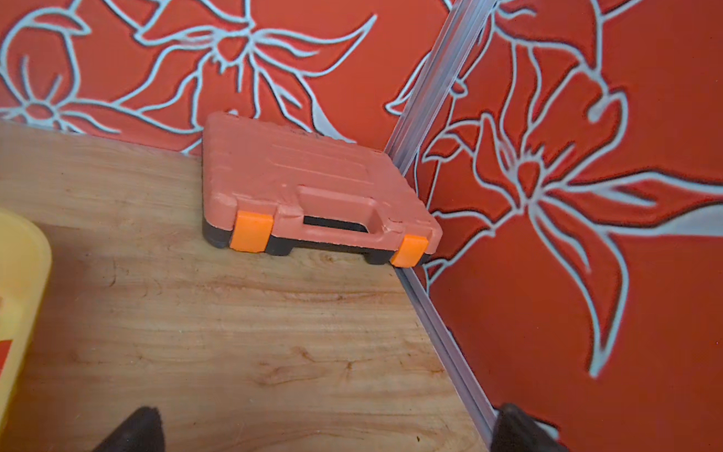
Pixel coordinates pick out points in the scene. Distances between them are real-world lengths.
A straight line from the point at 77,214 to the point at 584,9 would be fifty-one centimetres long.
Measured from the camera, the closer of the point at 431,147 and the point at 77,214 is the point at 77,214.
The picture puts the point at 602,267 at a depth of thirty-four centimetres.
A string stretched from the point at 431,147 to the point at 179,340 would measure forty-one centimetres.
